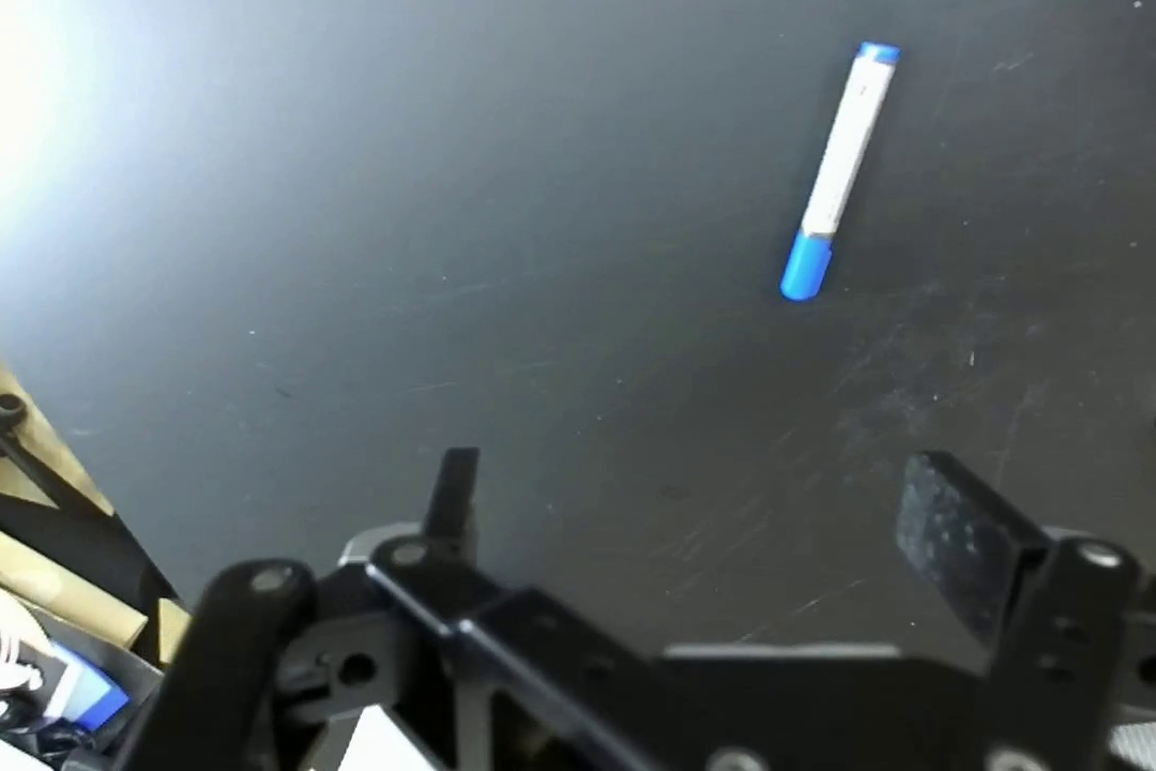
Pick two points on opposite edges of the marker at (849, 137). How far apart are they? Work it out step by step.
Actual size: about 13.3 cm
Edges: (795, 299), (881, 43)
Size in the image = sqrt((881 - 795)^2 + (299 - 43)^2) = 270 px
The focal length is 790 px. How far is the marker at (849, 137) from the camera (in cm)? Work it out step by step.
Distance from the camera = focal length * actual size / size in the image = 790 * 13.3 / 270 = 38.9 cm
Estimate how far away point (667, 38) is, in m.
0.388
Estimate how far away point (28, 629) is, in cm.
108.5
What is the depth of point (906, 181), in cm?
40.7
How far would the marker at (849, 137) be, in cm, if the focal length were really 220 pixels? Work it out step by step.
Distance from the camera = focal length * actual size / size in the image = 220 * 13.3 / 270 = 10.8 cm
